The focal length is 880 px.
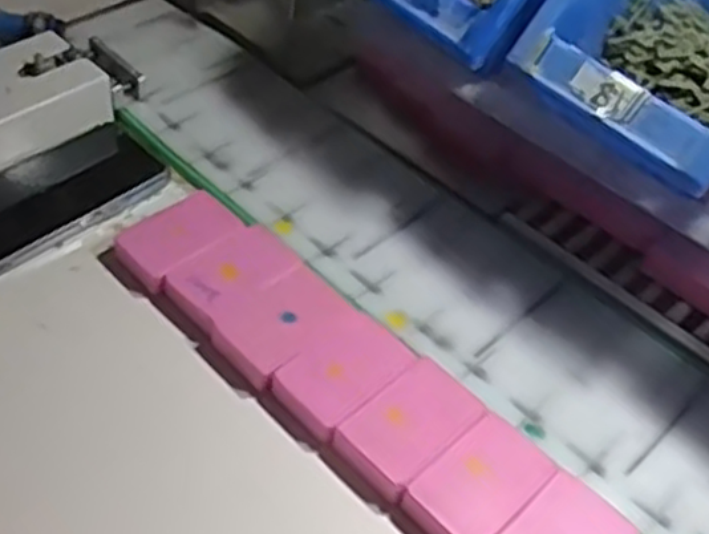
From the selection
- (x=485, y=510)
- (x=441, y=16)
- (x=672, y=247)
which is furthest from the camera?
(x=672, y=247)

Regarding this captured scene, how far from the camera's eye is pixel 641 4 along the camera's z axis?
0.491m

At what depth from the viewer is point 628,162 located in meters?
0.448

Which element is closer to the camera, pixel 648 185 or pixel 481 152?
pixel 648 185

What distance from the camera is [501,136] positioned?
579mm

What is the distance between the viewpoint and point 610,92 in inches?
17.03

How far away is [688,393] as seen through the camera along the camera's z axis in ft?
1.595

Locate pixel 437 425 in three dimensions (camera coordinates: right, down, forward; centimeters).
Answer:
(4.1, 7.9, 44.8)

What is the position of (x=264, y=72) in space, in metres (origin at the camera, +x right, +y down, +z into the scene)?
(-0.065, -0.142, 0.638)

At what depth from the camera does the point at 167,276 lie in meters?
0.492

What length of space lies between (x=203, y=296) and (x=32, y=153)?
167 mm

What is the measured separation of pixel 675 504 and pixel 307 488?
0.585 feet

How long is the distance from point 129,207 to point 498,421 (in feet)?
0.844

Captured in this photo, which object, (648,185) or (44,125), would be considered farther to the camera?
(44,125)

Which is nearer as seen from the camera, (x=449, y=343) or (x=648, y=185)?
(x=648, y=185)

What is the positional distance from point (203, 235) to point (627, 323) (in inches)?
9.81

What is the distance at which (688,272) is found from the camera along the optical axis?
0.534m

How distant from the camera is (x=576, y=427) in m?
0.464

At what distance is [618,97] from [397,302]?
0.165m

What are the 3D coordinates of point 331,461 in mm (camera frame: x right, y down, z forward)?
(-12, 97, 446)

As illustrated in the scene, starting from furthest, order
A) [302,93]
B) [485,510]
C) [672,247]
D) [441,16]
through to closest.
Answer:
[302,93] > [672,247] > [441,16] > [485,510]

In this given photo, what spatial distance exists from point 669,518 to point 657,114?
0.629 feet

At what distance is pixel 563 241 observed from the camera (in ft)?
1.876
